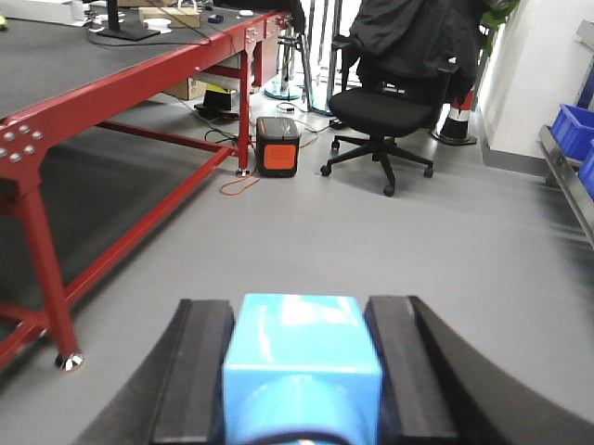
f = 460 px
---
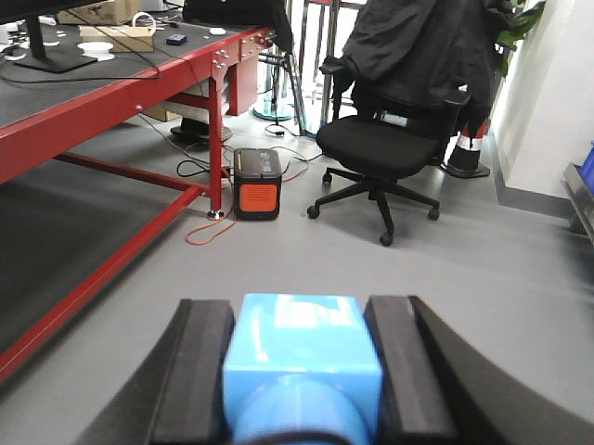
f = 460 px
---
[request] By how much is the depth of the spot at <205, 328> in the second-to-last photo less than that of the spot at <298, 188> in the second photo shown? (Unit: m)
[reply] 2.34 m
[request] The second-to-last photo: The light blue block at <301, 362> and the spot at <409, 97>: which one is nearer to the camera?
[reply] the light blue block at <301, 362>
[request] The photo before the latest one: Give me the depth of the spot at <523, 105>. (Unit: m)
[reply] 2.58 m
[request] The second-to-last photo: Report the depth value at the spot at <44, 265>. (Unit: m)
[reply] 1.17 m
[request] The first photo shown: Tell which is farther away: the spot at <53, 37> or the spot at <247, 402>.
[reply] the spot at <53, 37>
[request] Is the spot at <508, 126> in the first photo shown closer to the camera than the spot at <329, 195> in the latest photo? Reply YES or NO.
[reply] NO
